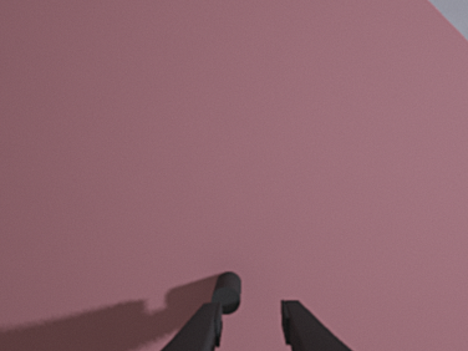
**gripper pushed 0.09m where it points... still short of the point at (118, 14)?**
no

**Side offset from my fingertips to the point at (118, 14)? Round it.**
left by 0.08m

**need to line the fingers up with the cap, which way, left or right?**
left

**on the wrist cam picture how far up or down is the point at (118, 14) from where the fingers aim
Round it.**
up by 0.16m

